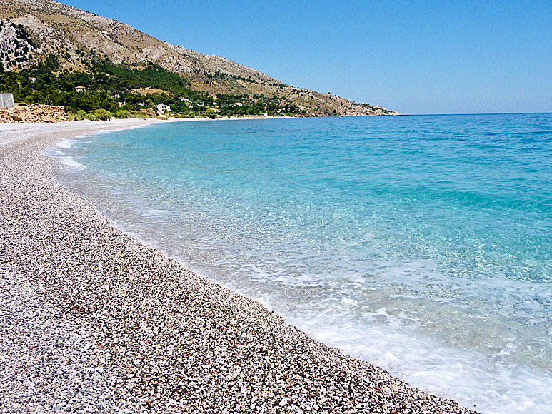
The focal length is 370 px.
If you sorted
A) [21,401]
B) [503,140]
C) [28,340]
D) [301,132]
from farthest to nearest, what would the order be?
[301,132] → [503,140] → [28,340] → [21,401]

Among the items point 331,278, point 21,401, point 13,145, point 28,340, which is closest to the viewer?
point 21,401

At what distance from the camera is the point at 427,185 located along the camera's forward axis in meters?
14.9

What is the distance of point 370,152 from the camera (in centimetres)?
2840

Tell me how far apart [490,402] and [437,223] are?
6.60 metres

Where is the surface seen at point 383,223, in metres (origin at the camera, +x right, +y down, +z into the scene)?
(2.76, 0.43, 9.50)

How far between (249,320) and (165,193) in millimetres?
9023

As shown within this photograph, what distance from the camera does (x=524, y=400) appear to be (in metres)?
3.54

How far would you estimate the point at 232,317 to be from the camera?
459cm

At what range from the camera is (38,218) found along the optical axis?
831 cm

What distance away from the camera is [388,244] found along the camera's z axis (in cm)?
789

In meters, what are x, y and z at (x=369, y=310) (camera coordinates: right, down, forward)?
(1.32, 1.47, 5.20)

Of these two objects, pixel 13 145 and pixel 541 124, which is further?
pixel 541 124

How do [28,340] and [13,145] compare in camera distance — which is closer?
[28,340]

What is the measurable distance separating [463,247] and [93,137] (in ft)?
124

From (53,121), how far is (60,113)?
15.5 feet

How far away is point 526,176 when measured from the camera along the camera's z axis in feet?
55.0

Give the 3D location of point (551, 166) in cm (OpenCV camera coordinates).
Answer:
(1471, -215, 1967)

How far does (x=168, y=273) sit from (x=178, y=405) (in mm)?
3094

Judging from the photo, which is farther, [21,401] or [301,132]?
[301,132]

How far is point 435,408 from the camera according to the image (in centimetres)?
329

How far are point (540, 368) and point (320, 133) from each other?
54.6 m

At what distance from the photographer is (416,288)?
587 cm
